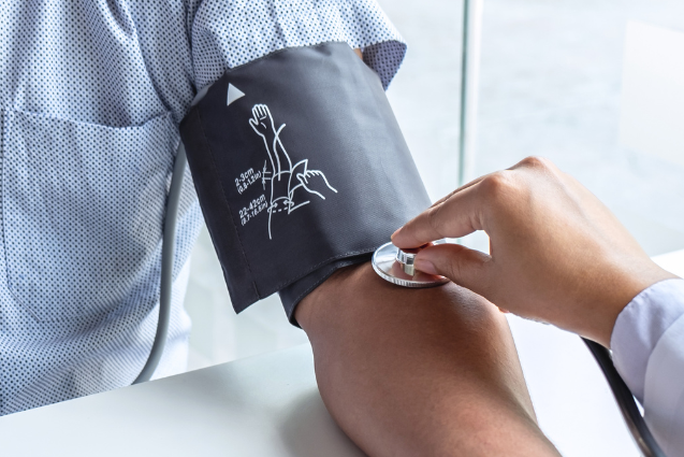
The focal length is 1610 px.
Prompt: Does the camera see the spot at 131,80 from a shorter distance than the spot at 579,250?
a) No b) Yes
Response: a)

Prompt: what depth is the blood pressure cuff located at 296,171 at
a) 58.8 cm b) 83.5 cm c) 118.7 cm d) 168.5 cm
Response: b)

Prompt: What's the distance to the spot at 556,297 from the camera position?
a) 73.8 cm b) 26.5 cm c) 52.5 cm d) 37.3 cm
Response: a)

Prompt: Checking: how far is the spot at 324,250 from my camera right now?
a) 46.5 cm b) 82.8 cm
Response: b)

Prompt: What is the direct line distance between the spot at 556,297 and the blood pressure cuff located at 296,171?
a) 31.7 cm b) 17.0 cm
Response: b)

